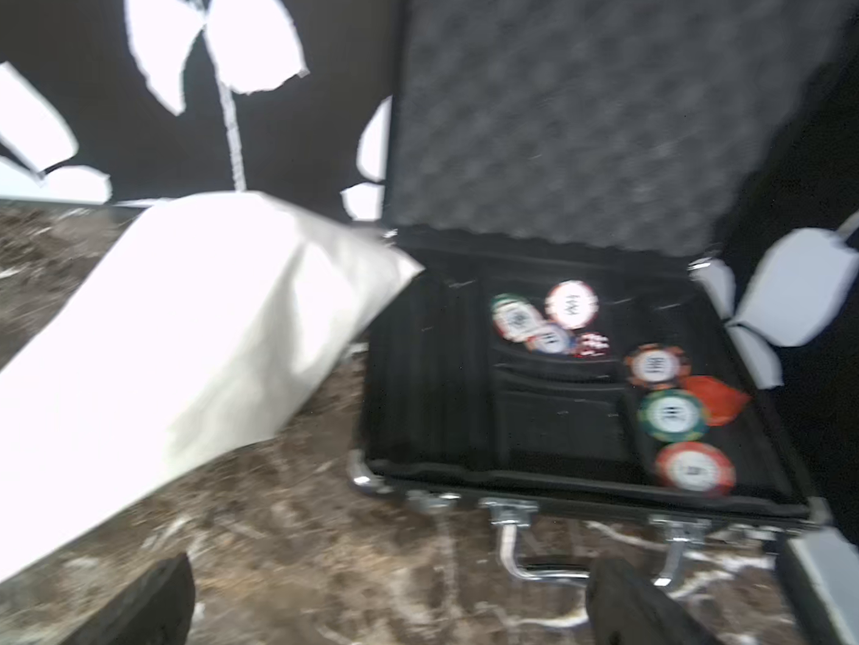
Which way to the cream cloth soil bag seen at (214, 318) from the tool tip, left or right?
left
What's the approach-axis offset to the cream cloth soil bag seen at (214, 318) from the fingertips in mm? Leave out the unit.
146
